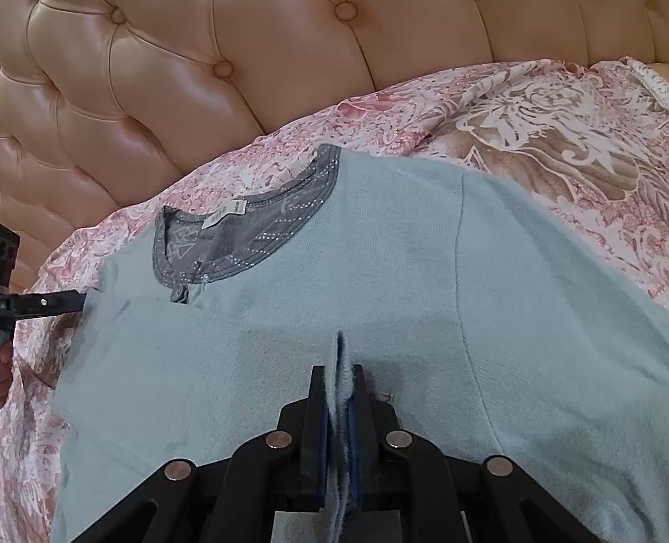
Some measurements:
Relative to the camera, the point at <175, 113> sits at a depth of 30.1 cm.
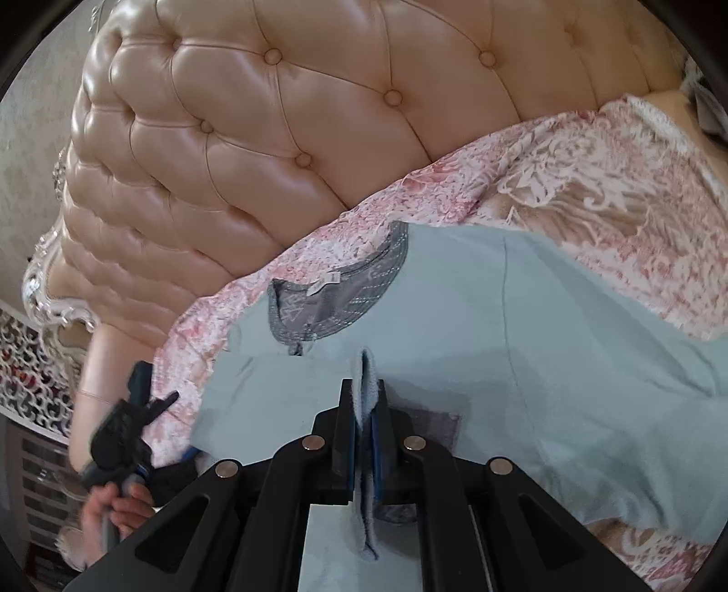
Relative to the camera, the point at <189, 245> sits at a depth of 40.8 cm.
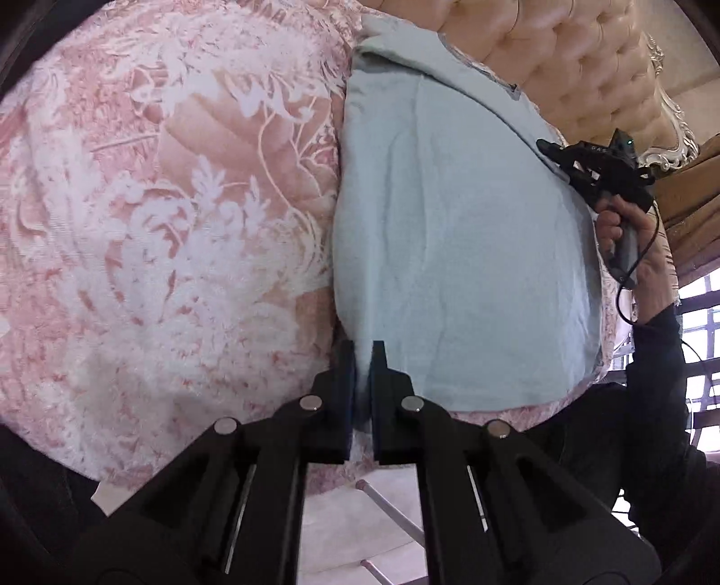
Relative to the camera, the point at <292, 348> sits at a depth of 12.6 cm.
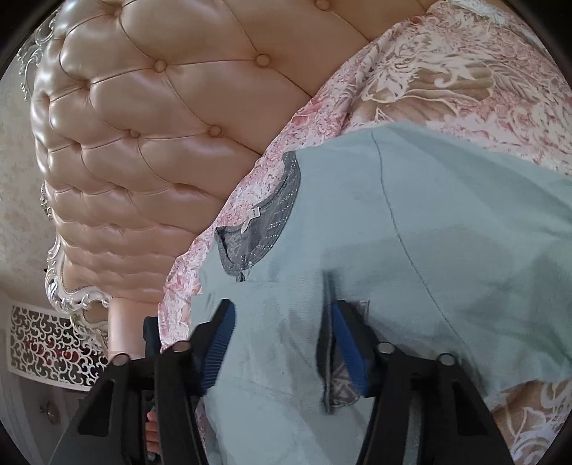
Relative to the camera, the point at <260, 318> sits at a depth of 16.0 cm.
